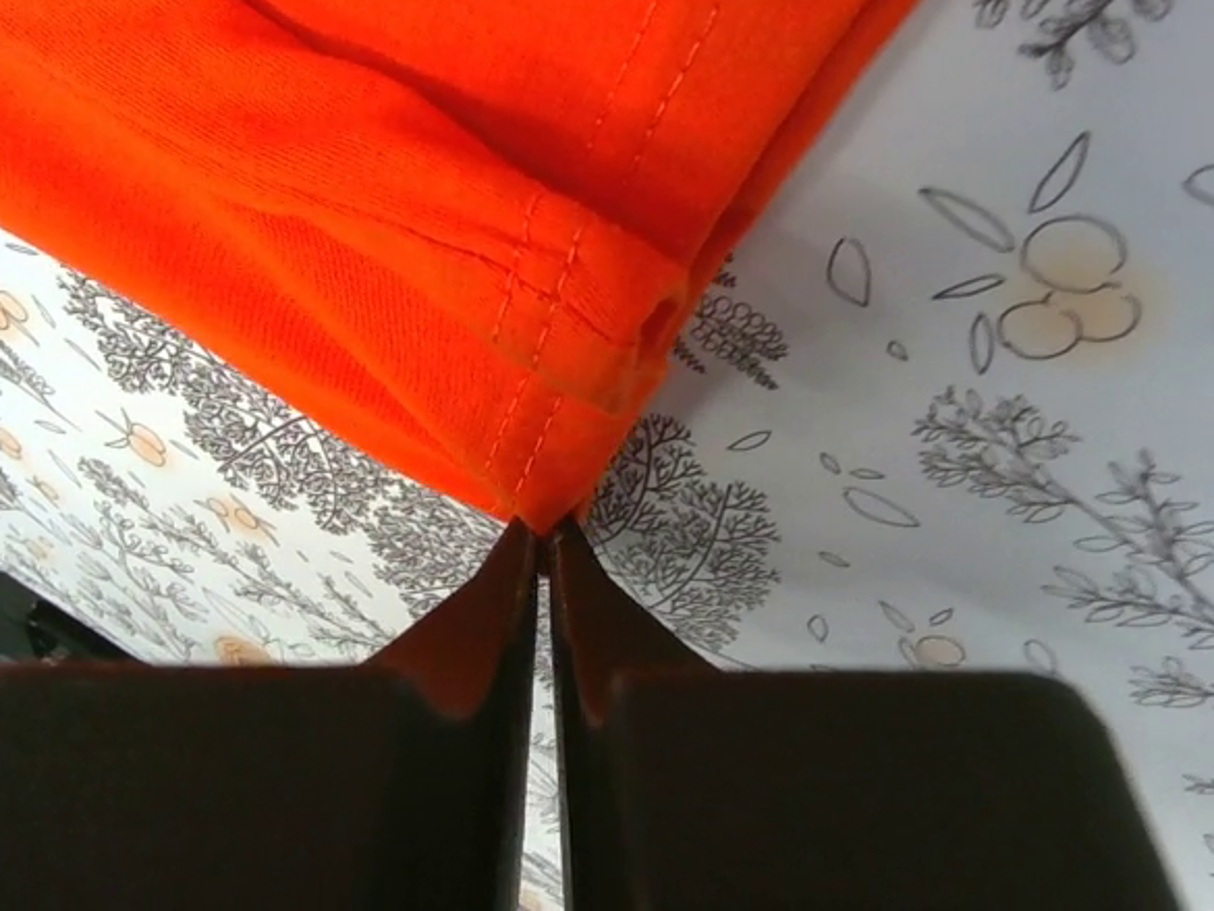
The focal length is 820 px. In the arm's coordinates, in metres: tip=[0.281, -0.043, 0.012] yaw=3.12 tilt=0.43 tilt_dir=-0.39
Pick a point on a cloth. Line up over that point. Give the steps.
Cloth: at (432, 169)
Where the gripper would land: (549, 514)
Gap right in the image ≈ -0.012 m
Gap up in the image ≈ 0.068 m
Image right, in the arm's axes = (cos(yaw), sin(yaw)) = (cos(3.12), sin(3.12)) = (-1.000, 0.022)
Image up, in the arm's axes = (-sin(yaw), cos(yaw)) = (-0.022, -1.000)
Move = gap right × image right + gap up × image up = -0.012 × (-1.000, 0.022) + 0.068 × (-0.022, -1.000) = (0.011, -0.068) m
New position = tip + move = (0.281, -0.043) + (0.011, -0.068) = (0.292, -0.111) m
Length of the move = √(0.011² + (-0.068)²) = 0.069 m
Lined up to begin with (within 0.02 m)? 0.069 ≥ 0.02, so no
